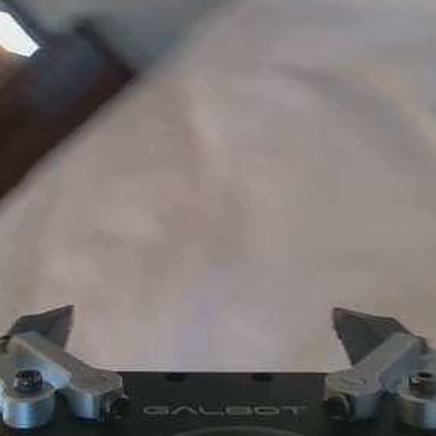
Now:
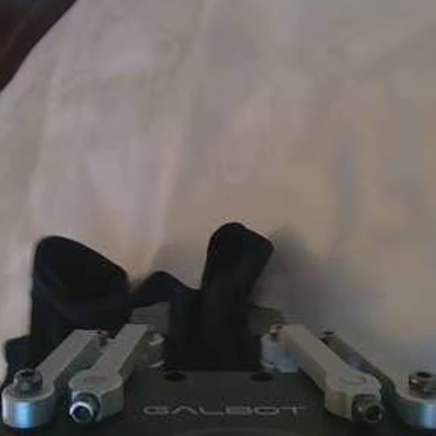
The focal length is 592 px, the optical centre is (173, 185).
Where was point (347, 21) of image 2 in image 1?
[323, 258]
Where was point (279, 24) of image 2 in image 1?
[267, 240]
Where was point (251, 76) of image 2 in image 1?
[238, 283]
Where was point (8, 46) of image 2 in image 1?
[13, 148]
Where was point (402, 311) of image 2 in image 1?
out of view
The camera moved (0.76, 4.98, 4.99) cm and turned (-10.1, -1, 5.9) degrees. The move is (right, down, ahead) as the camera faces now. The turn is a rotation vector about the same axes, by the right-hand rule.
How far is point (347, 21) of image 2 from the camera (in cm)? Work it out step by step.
In image 1: (323, 258)
Lens distortion: small
With the camera's turn undone = (323, 258) rotated by (10.1, 1, -5.9) degrees = (335, 137)
Shift in y = 137 - 21 = 116 px
Pixels from centre = 137 - 185 = -48 px
Depth = (focal length · move down - pixels from centre · move ahead) / shift = (592 · 4.98 - (-48) · 4.99) / 116 = (2948.16 - (-239.52)) / 116 = 3187.68 / 116 = 27.5 cm
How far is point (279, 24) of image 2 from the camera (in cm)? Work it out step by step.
In image 1: (267, 240)
Lens distortion: small
With the camera's turn undone = (267, 240) rotated by (10.1, 1, -5.9) degrees = (277, 125)
Shift in y = 125 - 24 = 101 px
Pixels from centre = 125 - 185 = -60 px
Depth = (focal length · move down - pixels from centre · move ahead) / shift = (592 · 4.98 - (-60) · 4.99) / 101 = (2948.16 - (-299.4)) / 101 = 3247.56 / 101 = 32.2 cm
